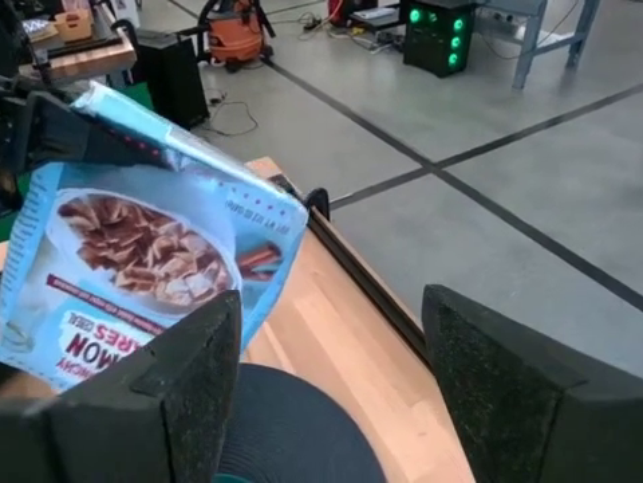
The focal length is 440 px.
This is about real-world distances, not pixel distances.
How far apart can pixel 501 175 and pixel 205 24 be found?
3.149m

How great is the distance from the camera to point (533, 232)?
212.5 centimetres

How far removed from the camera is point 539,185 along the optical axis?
2433 mm

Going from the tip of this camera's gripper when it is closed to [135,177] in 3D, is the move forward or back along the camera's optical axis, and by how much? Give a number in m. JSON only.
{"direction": "forward", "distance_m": 0.231}

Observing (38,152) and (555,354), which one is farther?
(38,152)

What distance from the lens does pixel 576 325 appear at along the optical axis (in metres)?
1.699

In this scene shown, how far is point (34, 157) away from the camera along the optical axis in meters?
0.286

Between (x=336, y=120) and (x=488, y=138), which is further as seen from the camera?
(x=336, y=120)

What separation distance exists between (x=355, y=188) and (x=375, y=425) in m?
2.064

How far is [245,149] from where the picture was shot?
2926 millimetres

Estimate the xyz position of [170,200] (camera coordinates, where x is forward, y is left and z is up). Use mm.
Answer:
(351, 125, 34)

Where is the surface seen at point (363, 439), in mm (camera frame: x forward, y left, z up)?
(493, -47, -222)

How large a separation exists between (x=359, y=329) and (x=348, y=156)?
2265 mm

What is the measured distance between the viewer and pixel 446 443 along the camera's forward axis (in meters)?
0.491

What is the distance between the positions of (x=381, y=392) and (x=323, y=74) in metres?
3.744

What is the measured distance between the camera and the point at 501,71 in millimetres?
3682

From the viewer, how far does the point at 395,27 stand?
185.24 inches

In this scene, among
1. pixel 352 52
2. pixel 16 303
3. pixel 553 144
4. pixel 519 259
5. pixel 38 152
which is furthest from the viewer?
pixel 352 52

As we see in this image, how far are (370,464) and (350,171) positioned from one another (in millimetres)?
2277

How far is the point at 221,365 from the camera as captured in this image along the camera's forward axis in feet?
0.277

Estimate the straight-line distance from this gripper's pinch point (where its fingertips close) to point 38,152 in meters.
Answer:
0.281

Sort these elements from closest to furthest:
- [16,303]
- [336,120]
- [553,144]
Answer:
[16,303] → [553,144] → [336,120]

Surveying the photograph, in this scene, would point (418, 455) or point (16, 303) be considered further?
point (418, 455)

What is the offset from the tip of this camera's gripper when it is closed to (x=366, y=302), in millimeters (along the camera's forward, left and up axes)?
(541, -64, -71)

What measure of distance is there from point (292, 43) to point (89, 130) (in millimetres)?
4822

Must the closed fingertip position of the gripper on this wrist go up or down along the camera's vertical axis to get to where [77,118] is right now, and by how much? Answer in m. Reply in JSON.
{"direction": "up", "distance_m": 0.105}

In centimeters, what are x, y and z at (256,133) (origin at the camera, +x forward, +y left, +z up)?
(309.5, 46.8, 77.2)
